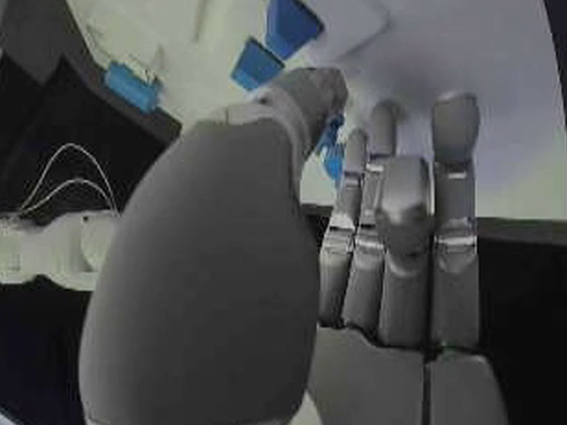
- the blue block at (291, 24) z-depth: 8.8 cm
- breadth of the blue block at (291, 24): 1.9 cm
